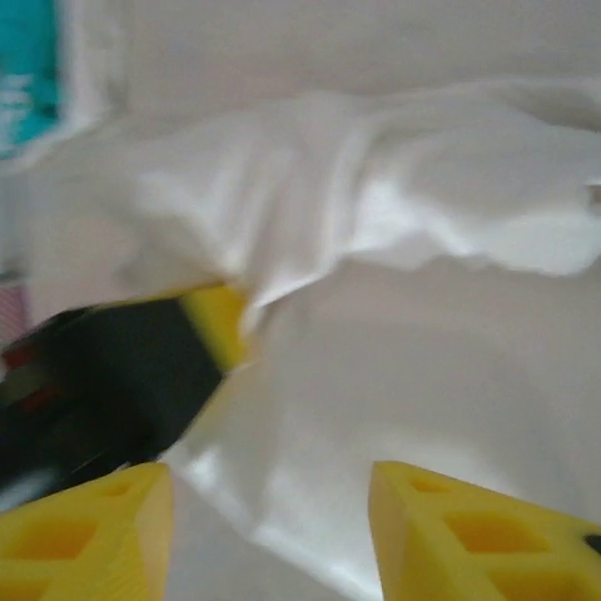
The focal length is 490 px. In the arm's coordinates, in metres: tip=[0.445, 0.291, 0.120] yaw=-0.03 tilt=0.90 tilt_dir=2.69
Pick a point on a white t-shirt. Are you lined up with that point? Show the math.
White t-shirt: pixel (430, 213)
Where the gripper would land, going straight down: (504, 380)
Gap right in the picture ≈ -0.020 m
Gap up in the picture ≈ 0.053 m
Picture right, in the arm's axes = (cos(yaw), sin(yaw)) = (cos(-0.03), sin(-0.03)) = (1.000, -0.030)
Picture up, in the arm's axes = (-sin(yaw), cos(yaw)) = (0.030, 1.000)
Move = gap right × picture right + gap up × picture up = -0.020 × (1.000, -0.030) + 0.053 × (0.030, 1.000) = (-0.018, 0.054) m
Target = tip + move = (0.445, 0.291) + (-0.018, 0.054) = (0.427, 0.345) m
Distance to move = √((-0.018)² + 0.054²) = 0.057 m
Lined up (within 0.02 m)? 0.057 ≥ 0.02, so no
